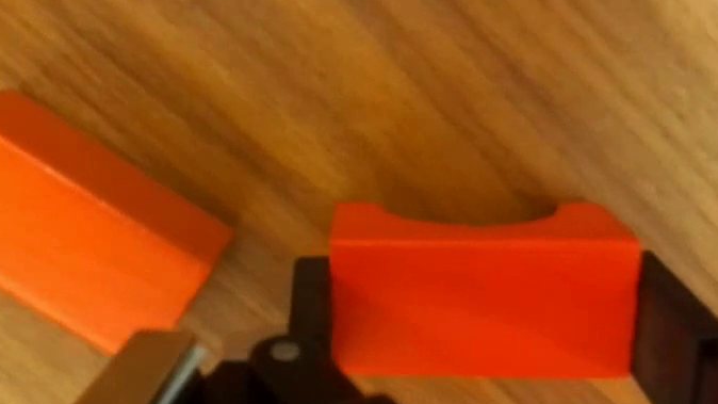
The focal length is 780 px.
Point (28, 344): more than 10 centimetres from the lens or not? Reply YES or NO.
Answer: YES
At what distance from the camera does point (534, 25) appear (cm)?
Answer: 17.1 centimetres
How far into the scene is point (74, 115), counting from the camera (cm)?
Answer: 17.7 centimetres
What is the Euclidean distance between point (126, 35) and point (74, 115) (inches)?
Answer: 0.9 inches
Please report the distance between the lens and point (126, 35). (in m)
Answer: 0.172 metres
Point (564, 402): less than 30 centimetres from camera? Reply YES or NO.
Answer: YES
